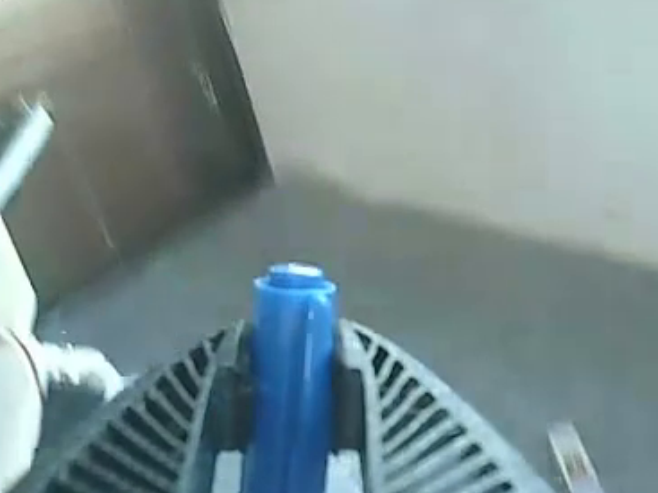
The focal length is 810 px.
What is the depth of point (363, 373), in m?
0.119
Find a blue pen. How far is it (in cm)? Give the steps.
Position in the image: (285, 425)
Edges: (252, 440), (336, 446)
Apparent size = √((336 − 252)² + (446 − 440)²) = 84 px
Real size ≈ 1.3 cm
Distance from the camera = focal length × real size / apparent size = 810 × 1.3 / 84 = 12.5 cm
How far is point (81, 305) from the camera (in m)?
0.740
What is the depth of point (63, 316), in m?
0.730
